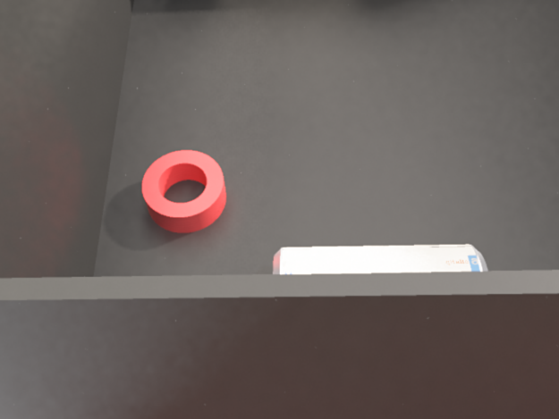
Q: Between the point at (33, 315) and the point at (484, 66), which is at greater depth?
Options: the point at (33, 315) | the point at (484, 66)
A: the point at (484, 66)
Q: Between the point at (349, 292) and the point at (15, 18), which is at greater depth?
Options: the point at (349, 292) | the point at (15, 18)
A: the point at (15, 18)
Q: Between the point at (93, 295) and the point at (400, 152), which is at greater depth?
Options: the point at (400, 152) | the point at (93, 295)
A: the point at (400, 152)
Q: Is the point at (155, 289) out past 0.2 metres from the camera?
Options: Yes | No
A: Yes
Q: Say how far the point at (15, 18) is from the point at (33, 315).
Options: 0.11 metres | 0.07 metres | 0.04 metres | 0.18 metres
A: 0.18 metres
